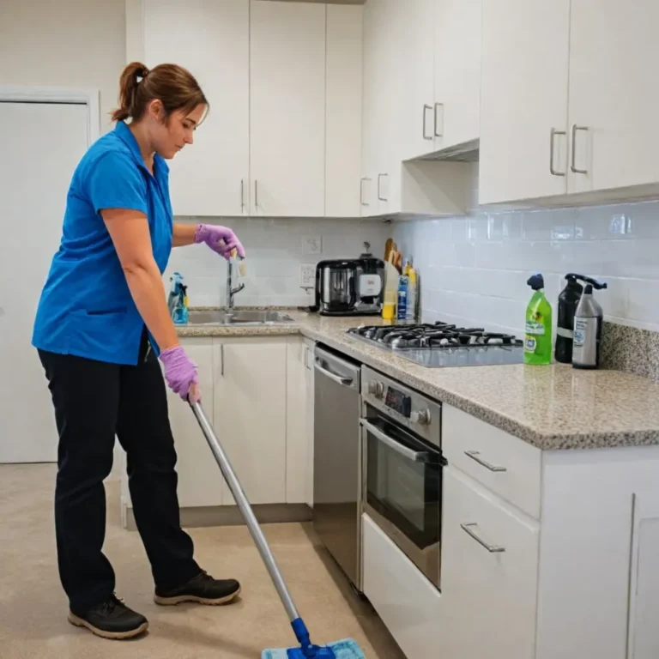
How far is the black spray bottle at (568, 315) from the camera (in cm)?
226.6
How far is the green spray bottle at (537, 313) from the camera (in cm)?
220.5
